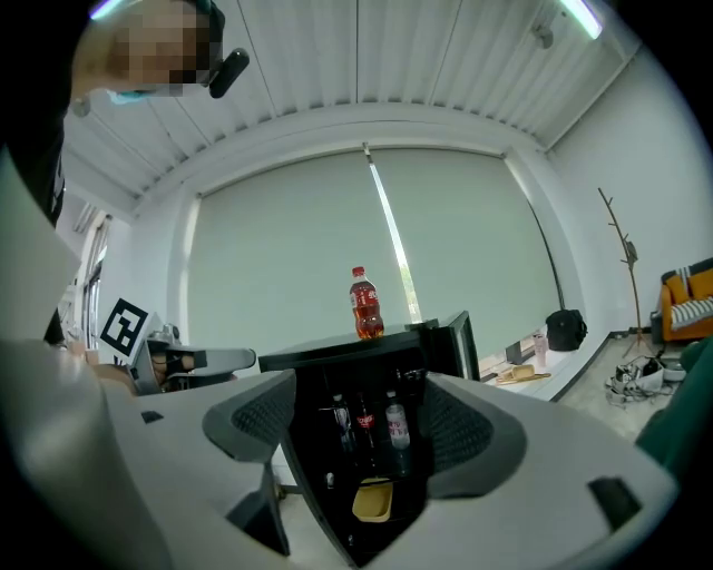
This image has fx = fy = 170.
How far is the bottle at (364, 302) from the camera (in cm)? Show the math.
Actual size: about 5.7 cm
Edge pixels: (352, 305), (378, 300)
Apparent size = sqrt((378 - 352)^2 + (305 - 300)^2) = 26 px
Depth = focal length * actual size / apparent size = 170 * 5.7 / 26 = 37.3 cm
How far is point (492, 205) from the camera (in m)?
1.261
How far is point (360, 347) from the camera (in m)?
0.321
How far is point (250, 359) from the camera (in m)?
0.189
